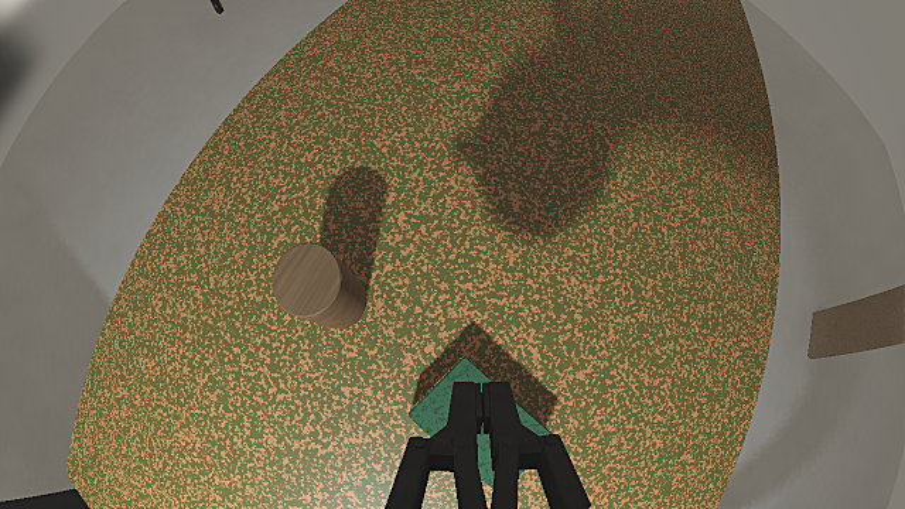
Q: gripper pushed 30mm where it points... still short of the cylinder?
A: yes
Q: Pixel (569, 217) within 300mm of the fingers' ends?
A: yes
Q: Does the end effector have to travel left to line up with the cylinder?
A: yes
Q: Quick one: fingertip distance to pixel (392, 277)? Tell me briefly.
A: The gap from the gripper tips to pixel (392, 277) is around 169mm.
